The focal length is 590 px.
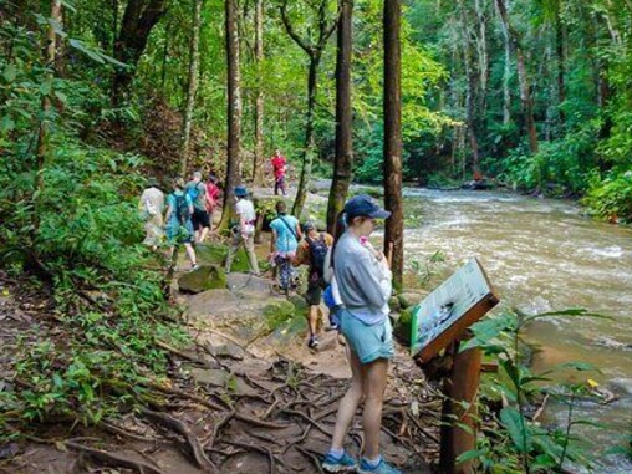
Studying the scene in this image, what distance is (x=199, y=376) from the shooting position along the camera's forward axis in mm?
5821

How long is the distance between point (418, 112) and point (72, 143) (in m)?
12.9

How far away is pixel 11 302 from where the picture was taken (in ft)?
19.3

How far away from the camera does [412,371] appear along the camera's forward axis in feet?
24.1

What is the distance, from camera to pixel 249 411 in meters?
5.51

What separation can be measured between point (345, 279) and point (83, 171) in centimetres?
428

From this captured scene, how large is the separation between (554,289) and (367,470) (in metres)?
8.59

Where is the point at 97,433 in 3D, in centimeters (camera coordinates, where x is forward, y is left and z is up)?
(434, 156, -140)

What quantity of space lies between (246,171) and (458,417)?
22.2 metres

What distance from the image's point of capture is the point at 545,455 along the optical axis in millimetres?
2909

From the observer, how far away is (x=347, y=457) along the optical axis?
4611mm

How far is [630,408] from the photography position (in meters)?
6.90

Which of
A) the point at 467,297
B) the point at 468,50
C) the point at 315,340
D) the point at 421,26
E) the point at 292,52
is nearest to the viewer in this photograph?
the point at 467,297

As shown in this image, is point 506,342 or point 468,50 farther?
point 468,50

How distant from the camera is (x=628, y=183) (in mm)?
19034

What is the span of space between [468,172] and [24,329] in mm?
33420

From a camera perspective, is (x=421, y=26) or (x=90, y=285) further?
(x=421, y=26)

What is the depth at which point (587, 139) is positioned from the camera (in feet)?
81.2

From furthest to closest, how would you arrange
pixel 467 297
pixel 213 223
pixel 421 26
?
pixel 421 26 → pixel 213 223 → pixel 467 297

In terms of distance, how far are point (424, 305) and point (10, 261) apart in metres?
4.58

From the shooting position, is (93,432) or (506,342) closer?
(93,432)

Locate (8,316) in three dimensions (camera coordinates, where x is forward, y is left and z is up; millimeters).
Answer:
(5597, 2857, -732)

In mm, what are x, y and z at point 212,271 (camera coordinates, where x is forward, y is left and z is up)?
(9049, 1573, -519)
